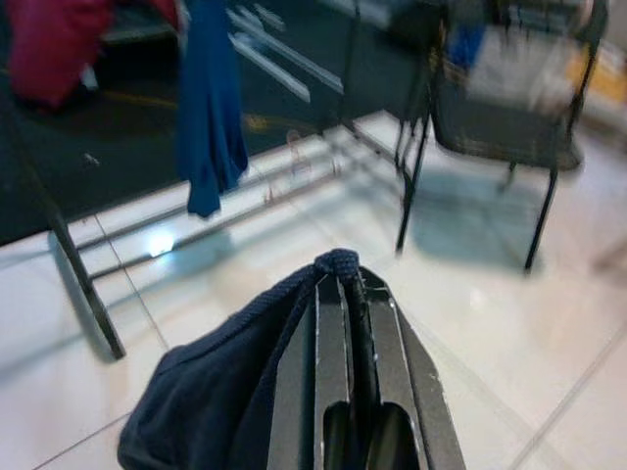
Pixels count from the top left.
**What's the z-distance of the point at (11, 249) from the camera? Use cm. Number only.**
101.6

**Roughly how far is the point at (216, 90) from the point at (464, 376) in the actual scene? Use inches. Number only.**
33.4

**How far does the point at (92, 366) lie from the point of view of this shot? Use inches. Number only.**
33.2

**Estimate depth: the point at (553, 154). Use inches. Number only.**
38.0

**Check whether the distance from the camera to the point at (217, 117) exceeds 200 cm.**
no

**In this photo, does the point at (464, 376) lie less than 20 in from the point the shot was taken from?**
no

